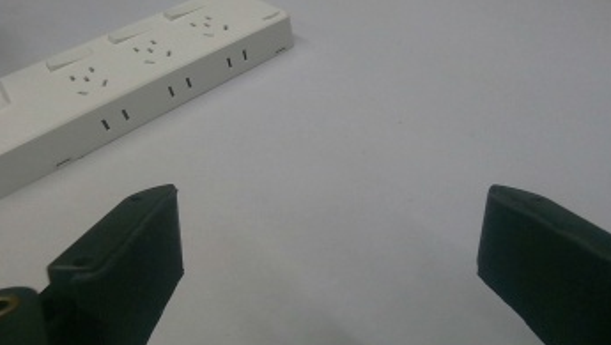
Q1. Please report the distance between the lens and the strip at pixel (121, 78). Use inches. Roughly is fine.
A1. 9 in

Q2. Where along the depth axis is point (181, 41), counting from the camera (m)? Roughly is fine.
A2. 0.25 m

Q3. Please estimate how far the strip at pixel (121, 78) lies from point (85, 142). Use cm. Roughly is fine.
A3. 4 cm

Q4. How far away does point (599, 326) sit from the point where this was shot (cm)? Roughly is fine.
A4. 7 cm

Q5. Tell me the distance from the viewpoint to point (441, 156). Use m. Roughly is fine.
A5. 0.20 m

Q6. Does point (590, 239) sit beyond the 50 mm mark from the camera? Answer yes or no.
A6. yes

